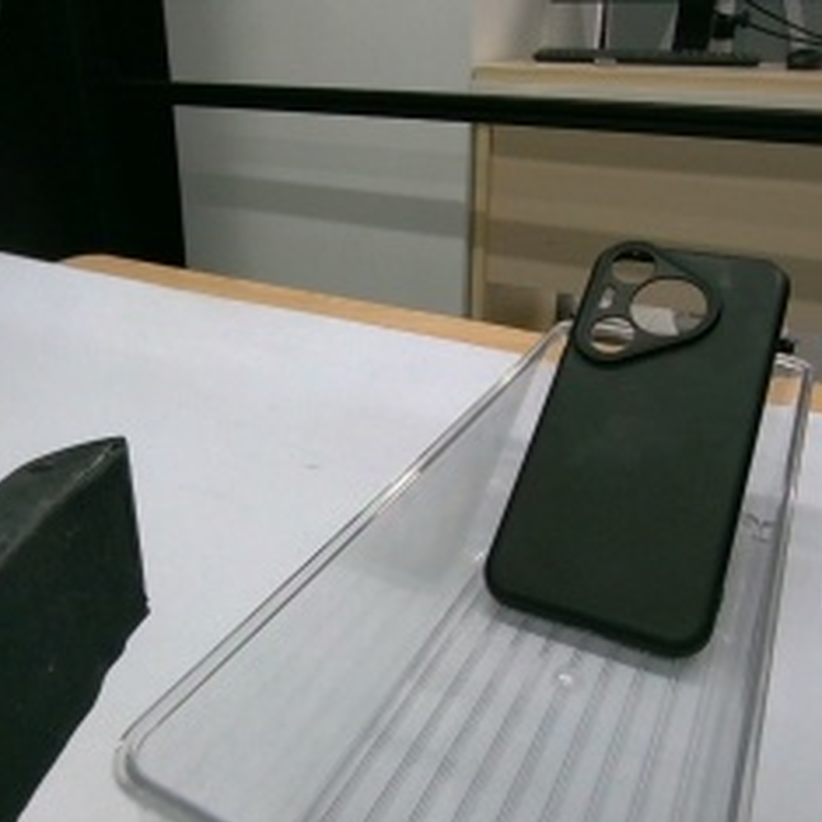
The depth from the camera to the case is 27.1 centimeters.
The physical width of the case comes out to 7.4 centimeters.
